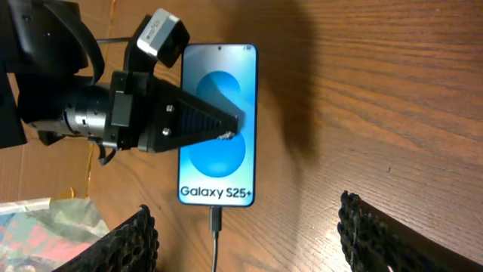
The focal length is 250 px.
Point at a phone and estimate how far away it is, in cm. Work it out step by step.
Position in the image: (220, 65)
Edges: (216, 205), (220, 44)
Span in pixels = √((220 - 216)² + (205 - 44)²) = 161 px
Actual span ≈ 15.2 cm
Distance = focal length · actual span / span in pixels = 250 · 15.2 / 161 = 23.6 cm
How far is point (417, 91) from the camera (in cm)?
21.0
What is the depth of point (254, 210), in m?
0.330
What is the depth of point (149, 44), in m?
0.215
